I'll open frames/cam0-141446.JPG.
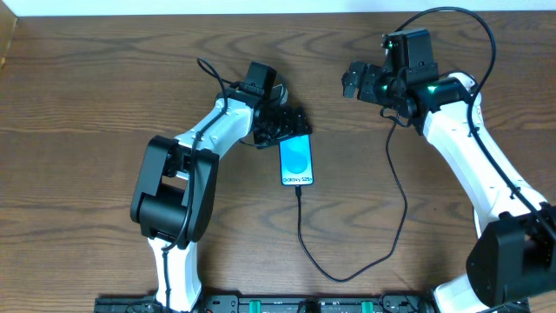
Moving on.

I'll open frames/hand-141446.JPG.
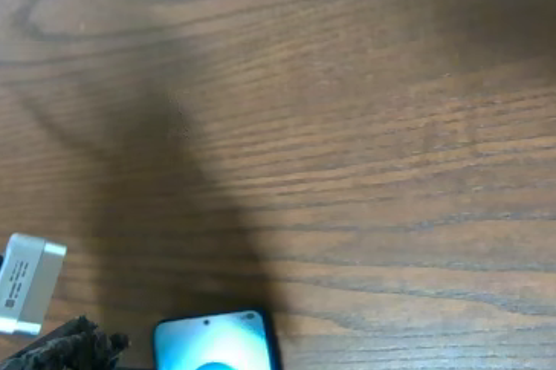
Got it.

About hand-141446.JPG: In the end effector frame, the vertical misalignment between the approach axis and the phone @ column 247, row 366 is fifteen centimetres down.
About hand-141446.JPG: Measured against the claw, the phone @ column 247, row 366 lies left.
